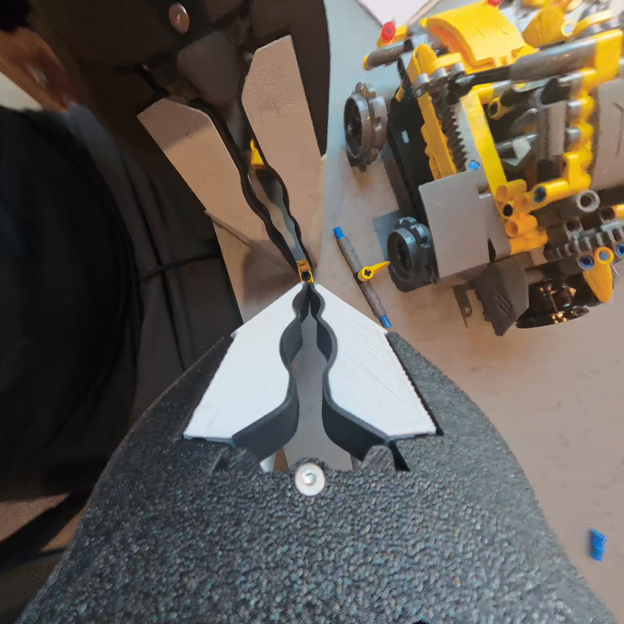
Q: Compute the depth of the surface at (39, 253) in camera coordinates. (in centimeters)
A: 18.7
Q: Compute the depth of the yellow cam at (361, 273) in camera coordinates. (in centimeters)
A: 15.7
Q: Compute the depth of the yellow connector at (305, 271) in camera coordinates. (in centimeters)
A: 16.7
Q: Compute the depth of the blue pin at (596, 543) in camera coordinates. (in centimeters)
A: 16.1
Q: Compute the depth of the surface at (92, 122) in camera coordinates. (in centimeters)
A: 26.6
